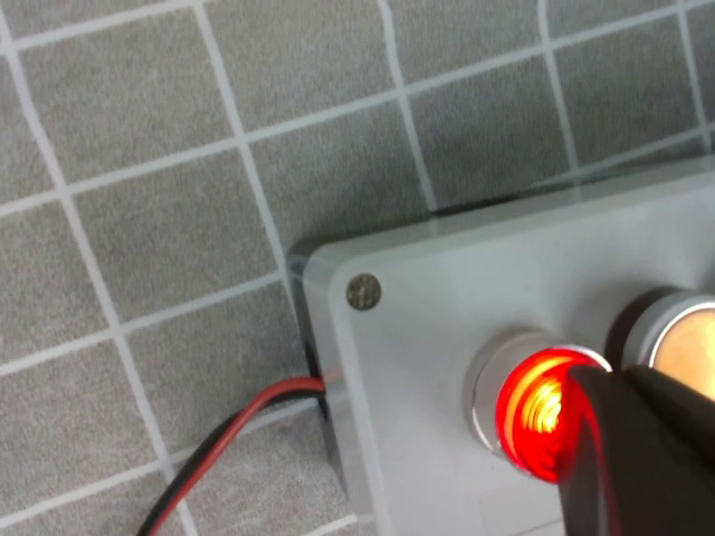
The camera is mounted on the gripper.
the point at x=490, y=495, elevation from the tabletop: 64 millimetres
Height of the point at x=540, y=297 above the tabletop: 64 millimetres
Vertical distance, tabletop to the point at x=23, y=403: 0 millimetres
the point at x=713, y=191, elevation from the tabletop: 63 millimetres
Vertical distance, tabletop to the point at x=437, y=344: 64 millimetres
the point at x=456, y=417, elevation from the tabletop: 64 millimetres
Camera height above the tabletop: 186 millimetres
